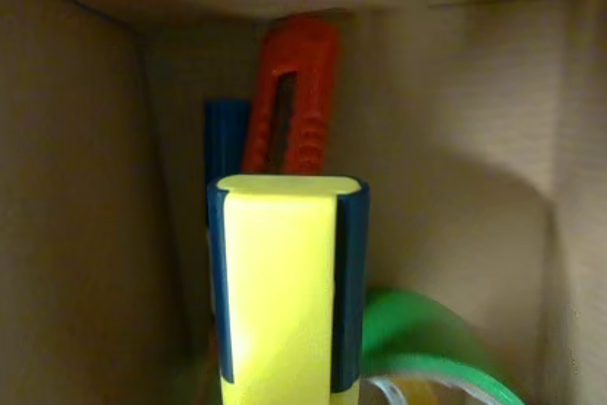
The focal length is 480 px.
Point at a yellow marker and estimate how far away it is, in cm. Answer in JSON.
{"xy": [288, 219], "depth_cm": 6.9}
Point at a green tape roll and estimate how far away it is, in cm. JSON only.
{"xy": [421, 344], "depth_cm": 13.0}
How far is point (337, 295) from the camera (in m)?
0.07
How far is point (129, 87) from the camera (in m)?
0.14
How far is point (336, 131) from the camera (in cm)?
15.4
